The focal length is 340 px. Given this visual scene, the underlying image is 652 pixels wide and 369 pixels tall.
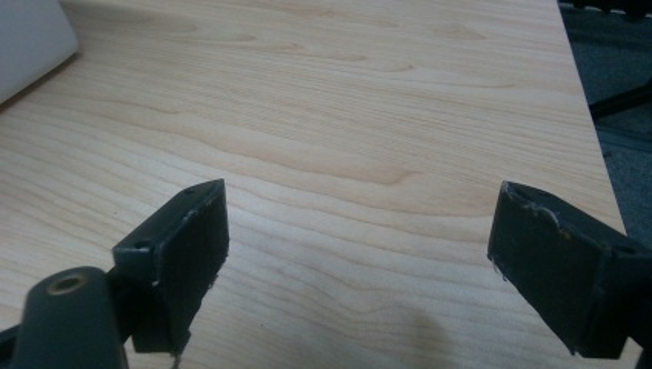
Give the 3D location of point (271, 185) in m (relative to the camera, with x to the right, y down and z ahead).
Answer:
(-0.025, 0.001, 0.157)

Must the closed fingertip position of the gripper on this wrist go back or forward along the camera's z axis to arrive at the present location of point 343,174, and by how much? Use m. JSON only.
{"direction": "forward", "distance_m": 0.050}

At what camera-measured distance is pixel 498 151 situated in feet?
0.573

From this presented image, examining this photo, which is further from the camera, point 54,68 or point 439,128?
point 54,68

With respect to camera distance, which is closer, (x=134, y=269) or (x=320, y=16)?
(x=134, y=269)

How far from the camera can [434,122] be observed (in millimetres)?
189

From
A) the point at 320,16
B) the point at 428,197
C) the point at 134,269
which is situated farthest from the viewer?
the point at 320,16

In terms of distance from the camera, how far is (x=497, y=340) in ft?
0.373

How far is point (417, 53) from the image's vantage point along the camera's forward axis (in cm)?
23.9

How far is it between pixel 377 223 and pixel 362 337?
0.156 ft

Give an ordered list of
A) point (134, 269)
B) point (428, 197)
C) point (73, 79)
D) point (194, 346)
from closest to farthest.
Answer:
point (134, 269)
point (194, 346)
point (428, 197)
point (73, 79)

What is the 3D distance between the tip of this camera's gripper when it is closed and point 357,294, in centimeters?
3.6

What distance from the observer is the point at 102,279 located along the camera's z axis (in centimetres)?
6.1

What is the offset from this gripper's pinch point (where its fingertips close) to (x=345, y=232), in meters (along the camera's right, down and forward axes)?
(-0.001, 0.014, 0.028)

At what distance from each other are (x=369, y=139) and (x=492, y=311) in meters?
0.098

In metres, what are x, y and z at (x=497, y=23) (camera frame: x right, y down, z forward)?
(0.142, -0.132, 0.273)

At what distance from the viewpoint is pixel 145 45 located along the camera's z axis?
0.239m

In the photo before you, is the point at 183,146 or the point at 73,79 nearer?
the point at 183,146

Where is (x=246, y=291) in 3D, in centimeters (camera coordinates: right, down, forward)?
(-2.9, 4.0, 12.4)

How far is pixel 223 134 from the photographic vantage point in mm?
179

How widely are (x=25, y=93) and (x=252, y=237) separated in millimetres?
179

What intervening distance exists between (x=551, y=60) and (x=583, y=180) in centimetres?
11.9

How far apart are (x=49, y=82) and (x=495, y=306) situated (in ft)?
0.892

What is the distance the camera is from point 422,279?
12.8cm

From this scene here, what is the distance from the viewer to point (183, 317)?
2.80 inches

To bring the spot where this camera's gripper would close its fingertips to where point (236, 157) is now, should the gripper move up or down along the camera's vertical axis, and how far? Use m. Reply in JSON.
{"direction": "up", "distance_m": 0.020}

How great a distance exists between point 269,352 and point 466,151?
0.134 meters
